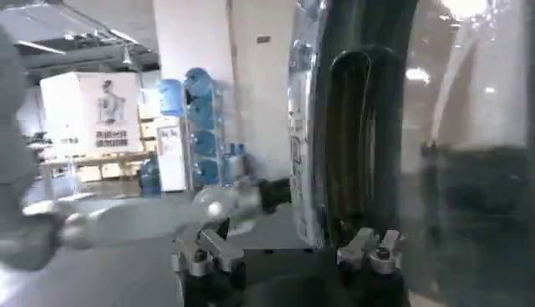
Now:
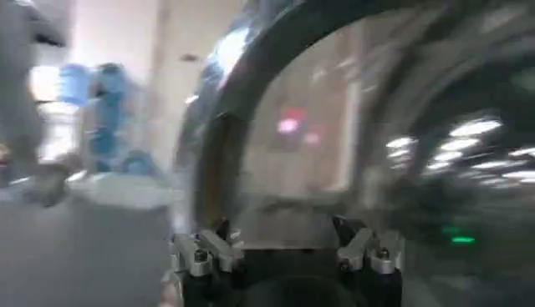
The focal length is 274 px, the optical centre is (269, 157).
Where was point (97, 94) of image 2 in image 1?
[188, 101]
